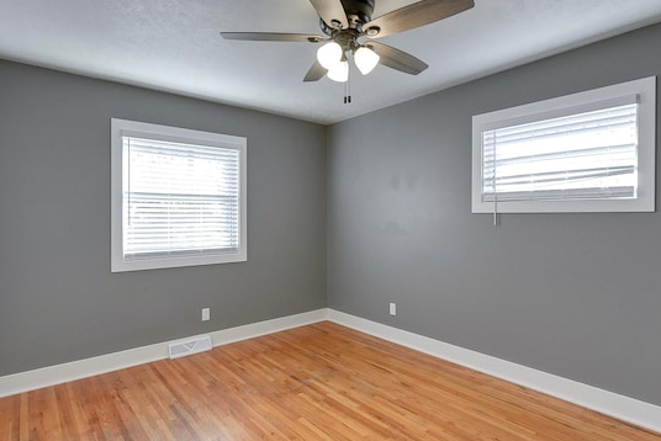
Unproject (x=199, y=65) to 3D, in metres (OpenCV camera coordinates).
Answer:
(-1.05, -1.24, 3.02)

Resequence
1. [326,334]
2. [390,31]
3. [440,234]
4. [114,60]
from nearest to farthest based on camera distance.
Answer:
[390,31] → [114,60] → [440,234] → [326,334]

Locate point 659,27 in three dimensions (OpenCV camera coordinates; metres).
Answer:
(2.08, -1.22, 2.37)

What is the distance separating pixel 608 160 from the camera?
2593 mm

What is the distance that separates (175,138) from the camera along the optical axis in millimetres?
3742

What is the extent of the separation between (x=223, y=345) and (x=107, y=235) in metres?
1.59

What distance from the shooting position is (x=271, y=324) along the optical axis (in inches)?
177

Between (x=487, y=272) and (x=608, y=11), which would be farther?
(x=487, y=272)

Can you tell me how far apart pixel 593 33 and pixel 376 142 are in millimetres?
2233

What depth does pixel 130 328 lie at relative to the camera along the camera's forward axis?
3.53 meters

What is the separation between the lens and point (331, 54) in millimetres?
1943

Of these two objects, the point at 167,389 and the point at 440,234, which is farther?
the point at 440,234

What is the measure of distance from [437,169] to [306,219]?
185 centimetres

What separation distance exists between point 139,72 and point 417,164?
2674 millimetres

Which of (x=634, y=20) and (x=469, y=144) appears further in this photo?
(x=469, y=144)

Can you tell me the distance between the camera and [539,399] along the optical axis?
2.83 meters

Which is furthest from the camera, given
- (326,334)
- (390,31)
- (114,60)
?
(326,334)

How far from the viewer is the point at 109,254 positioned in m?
3.40

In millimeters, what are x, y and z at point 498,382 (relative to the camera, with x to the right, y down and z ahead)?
(1374, 1321, 3135)

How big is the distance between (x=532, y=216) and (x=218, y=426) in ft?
9.03

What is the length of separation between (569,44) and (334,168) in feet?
9.32

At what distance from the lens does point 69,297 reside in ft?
10.6

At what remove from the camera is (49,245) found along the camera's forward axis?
312cm
